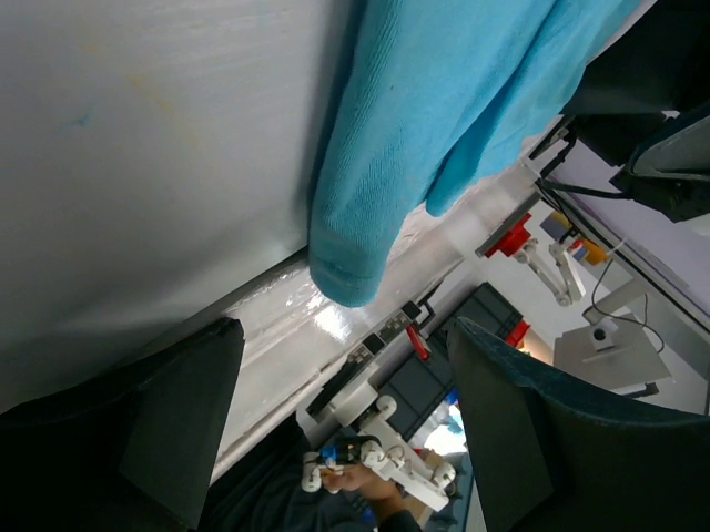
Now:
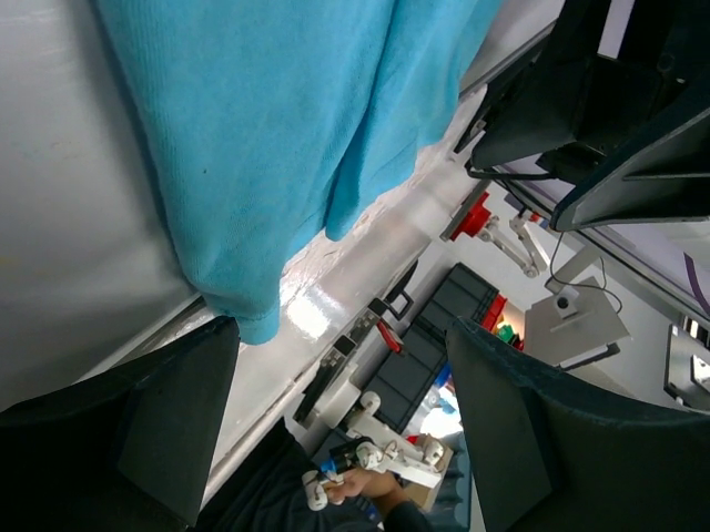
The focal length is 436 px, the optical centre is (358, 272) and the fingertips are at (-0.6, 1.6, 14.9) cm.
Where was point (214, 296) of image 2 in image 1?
[328, 245]
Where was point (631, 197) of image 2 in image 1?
out of view
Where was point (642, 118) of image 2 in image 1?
out of view
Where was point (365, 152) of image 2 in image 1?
[499, 120]
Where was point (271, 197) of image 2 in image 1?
[413, 145]
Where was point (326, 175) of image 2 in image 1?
[453, 140]
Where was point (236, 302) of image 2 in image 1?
[351, 254]
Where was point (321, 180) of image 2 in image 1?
[449, 143]
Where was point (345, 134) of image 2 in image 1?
[486, 96]
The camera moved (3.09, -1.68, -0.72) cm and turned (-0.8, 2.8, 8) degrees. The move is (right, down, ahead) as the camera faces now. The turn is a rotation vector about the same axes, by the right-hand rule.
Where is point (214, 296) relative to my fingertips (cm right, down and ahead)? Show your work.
In image 1: (328, 245)
Lens distortion: small
Corrected for the turn = (328, 245) rotated by (0.8, -2.8, -8) degrees = (303, 245)
Parallax in x = 303 − 214 = 89 px
Pixels from centre = 303 − 358 = -55 px
Depth = (focal length × move right − pixels from centre × move ahead) ÷ parallax = (436 × 3.09 − (-55) × (-0.72)) ÷ 89 = (1347.24 − 39.6) ÷ 89 = 1307.64 ÷ 89 = 14.7 cm
Right of the camera = (x − centre x) × depth ÷ focal length = (214 − 358) × 14.7 ÷ 436 = -4.9 cm
Down from the camera = (y − centre y) × depth ÷ focal length = (296 − 272) × 14.7 ÷ 436 = 0.8 cm
From the fingertips = (right, down, depth) − fingertips = (-4.9, 0.8, 14.7) − (-0.6, 1.6, 14.9) = (-4.3, -0.8, -0.2) cm
If I closed now, would that point be between the fingertips? maybe
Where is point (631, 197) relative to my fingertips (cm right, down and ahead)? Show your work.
In image 1: out of view, so can't triangulate
Depth by eye ≈ 20.2 cm
Right of the camera ≈ 12.9 cm
Down from the camera ≈ -3.5 cm
From the fingertips = (right, down, depth) − fingertips = (12.9, -3.5, 20.2) − (-0.6, 1.6, 14.9) = (13.5, -5.1, 5.3) cm
If I closed now, would that point be between the fingertips? no
